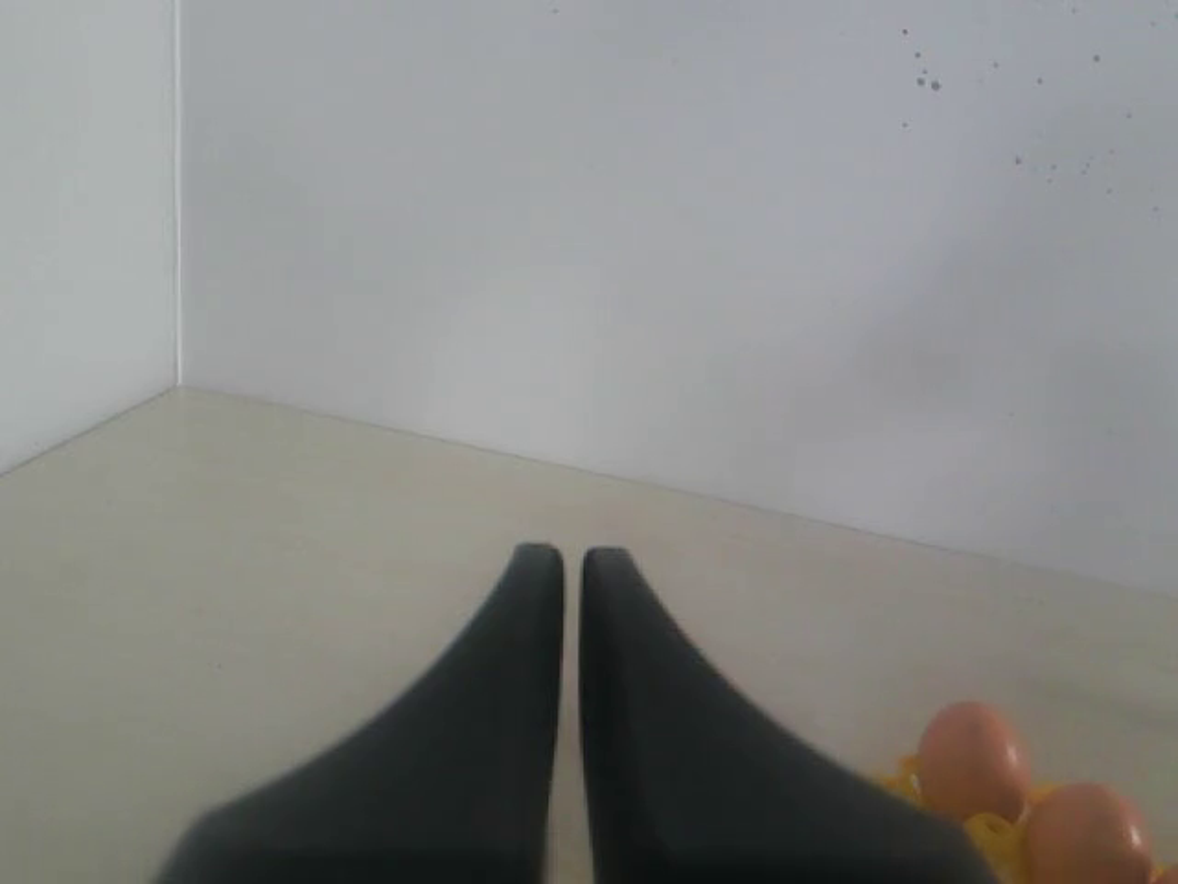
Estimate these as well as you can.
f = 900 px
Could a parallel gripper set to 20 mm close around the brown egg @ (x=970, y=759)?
No.
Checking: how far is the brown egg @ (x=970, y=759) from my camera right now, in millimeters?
372 mm.
